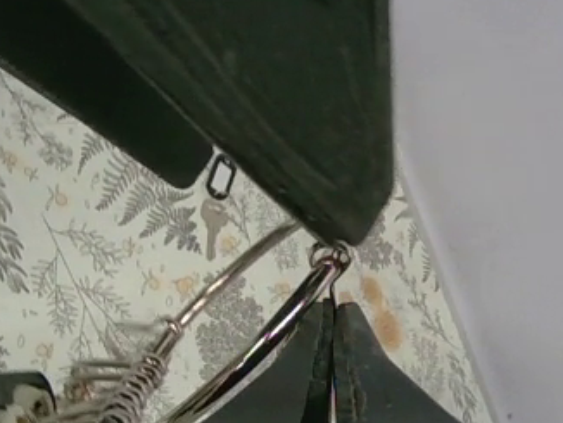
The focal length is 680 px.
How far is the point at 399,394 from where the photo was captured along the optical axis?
90mm

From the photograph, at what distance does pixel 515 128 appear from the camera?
2.264 feet

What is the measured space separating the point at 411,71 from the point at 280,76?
0.716m

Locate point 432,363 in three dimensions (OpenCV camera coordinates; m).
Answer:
(0.156, 0.156, 0.681)

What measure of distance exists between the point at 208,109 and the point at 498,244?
682mm

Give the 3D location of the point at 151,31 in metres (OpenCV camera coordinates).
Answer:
(-0.014, -0.019, 0.075)

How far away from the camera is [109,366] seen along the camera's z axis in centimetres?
44.3

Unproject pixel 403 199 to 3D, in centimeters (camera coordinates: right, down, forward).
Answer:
(13.7, -1.3, 75.3)

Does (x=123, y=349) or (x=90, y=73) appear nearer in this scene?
(x=90, y=73)

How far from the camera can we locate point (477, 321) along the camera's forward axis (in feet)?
2.444

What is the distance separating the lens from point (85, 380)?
0.429 meters

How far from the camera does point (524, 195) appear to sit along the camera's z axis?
69.2cm

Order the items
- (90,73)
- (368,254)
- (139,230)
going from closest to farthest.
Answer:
(90,73), (139,230), (368,254)

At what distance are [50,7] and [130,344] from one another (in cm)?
36.4

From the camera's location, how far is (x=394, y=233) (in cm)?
72.0

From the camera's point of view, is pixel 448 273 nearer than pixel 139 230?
No

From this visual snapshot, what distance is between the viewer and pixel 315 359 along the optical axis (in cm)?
10.6

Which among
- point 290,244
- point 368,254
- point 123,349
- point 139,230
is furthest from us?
point 368,254

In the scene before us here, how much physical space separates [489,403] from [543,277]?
0.152 metres

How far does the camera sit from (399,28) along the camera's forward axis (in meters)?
0.778

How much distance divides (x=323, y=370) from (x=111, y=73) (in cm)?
8.3

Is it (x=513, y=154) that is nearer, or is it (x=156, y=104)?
(x=156, y=104)

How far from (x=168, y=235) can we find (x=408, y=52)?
39.1 cm
